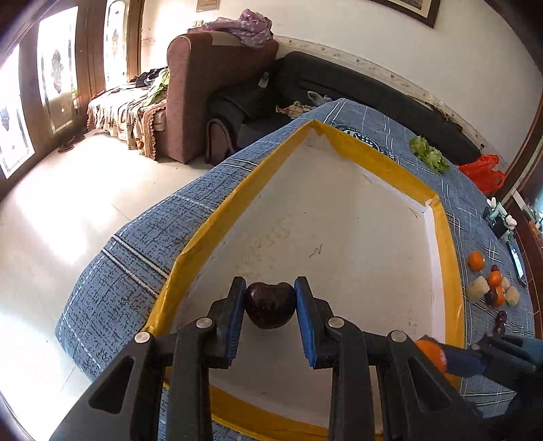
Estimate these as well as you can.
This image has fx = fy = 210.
<question>Compare the depth of the blue patterned cloth at pixel [136, 264] and the dark plum at pixel [269, 305]; which is closer to the camera?
1: the blue patterned cloth
2: the dark plum</question>
<answer>2</answer>
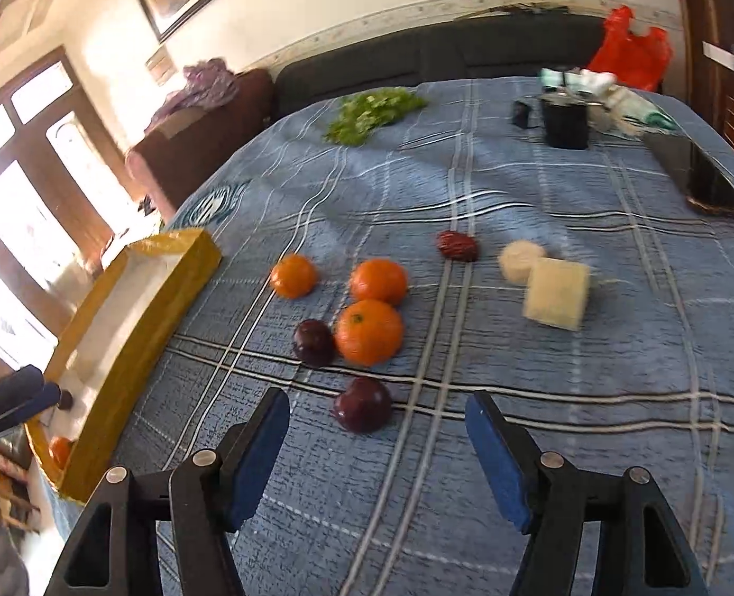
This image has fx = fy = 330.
<question>Compare the depth of the red date at pixel [458, 245] and the small dark box at pixel [565, 121]; which is closer to the camera?
1: the red date
2: the small dark box</question>
<answer>1</answer>
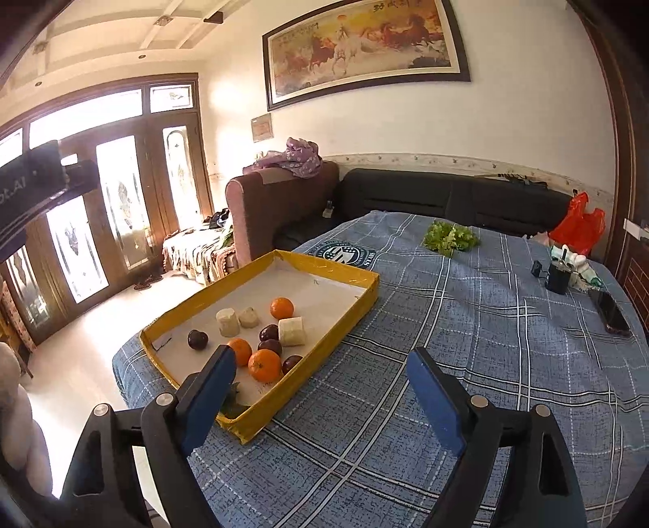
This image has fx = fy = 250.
<question>Compare the depth of the spot at [277, 128] and the shallow yellow-rimmed tray at pixel [345, 270]; which is closer to the camera?
1: the spot at [277, 128]
2: the shallow yellow-rimmed tray at pixel [345, 270]</question>
<answer>2</answer>
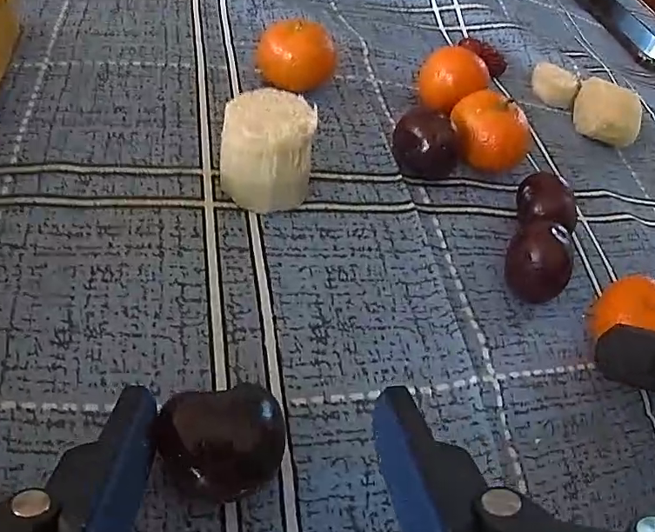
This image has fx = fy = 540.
<question>Compare the depth of the spot at [395, 350] and the dark plum at pixel [222, 442]; which is closer to the camera?
1: the spot at [395, 350]
2: the dark plum at pixel [222, 442]</question>
<answer>2</answer>
